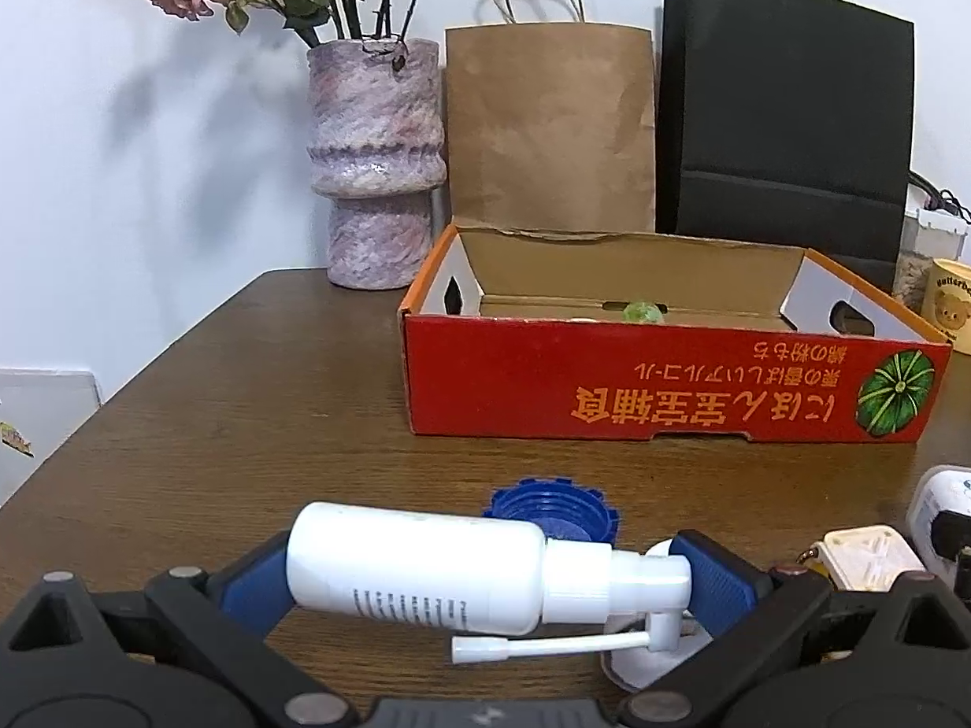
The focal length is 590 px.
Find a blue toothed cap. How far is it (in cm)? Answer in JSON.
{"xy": [570, 511], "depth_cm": 23.7}
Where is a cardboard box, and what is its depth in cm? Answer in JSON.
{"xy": [517, 341], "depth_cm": 28.8}
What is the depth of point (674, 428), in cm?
31.0
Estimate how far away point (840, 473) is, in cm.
28.5
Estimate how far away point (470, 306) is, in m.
0.453
